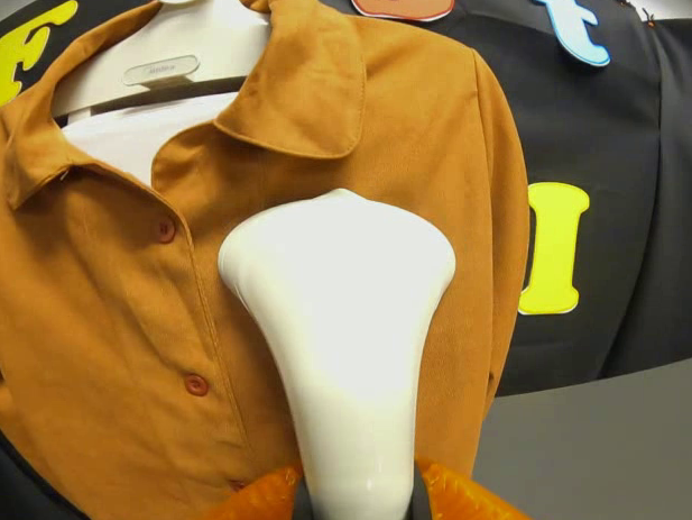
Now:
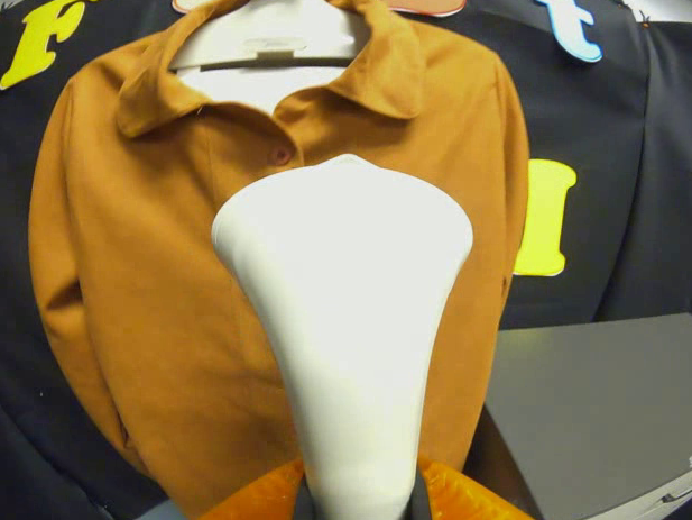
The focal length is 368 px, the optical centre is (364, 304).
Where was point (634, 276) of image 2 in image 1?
[652, 308]
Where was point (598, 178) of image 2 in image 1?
[612, 199]
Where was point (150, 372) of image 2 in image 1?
[79, 462]
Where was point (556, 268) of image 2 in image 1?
[569, 305]
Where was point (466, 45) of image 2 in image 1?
[432, 43]
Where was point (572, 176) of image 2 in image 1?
[584, 200]
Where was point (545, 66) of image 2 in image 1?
[549, 74]
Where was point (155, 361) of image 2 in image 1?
[80, 453]
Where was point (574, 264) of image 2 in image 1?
[588, 299]
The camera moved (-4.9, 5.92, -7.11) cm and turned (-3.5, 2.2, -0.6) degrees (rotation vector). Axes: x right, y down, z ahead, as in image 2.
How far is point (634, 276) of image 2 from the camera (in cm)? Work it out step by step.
Match in image 1: (652, 308)
Lens distortion: too large to triangulate
Depth ≈ 83.0 cm
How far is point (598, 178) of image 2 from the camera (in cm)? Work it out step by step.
Match in image 1: (612, 199)
Lens distortion: too large to triangulate
Depth ≈ 73.5 cm
